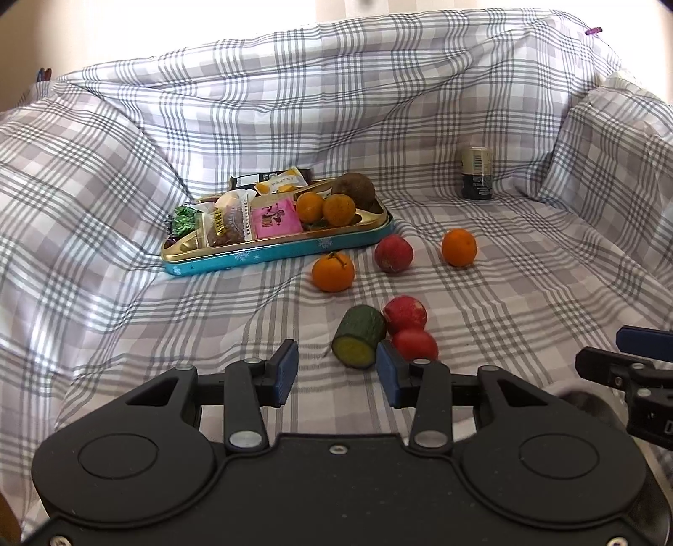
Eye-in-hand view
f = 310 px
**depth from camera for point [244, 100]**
455 millimetres.

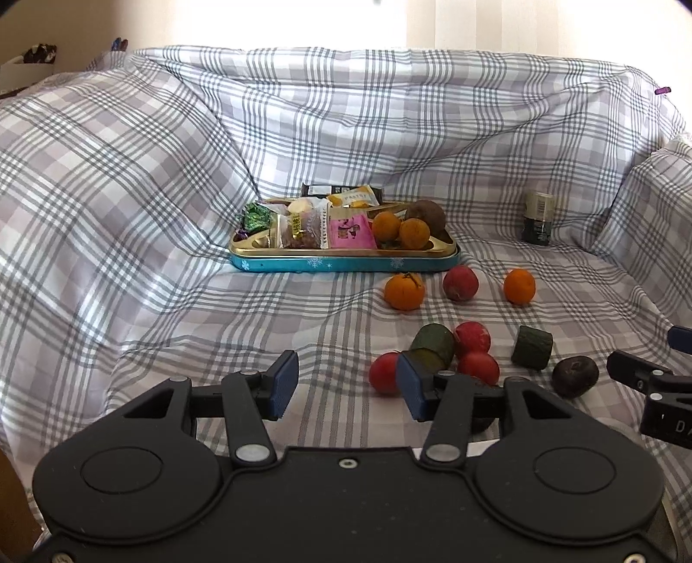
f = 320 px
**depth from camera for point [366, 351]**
282 millimetres.

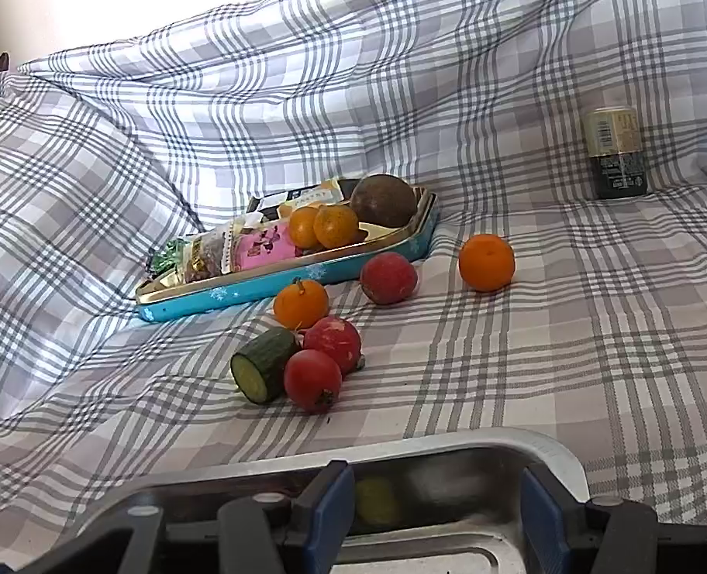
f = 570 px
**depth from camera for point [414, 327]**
392 millimetres.

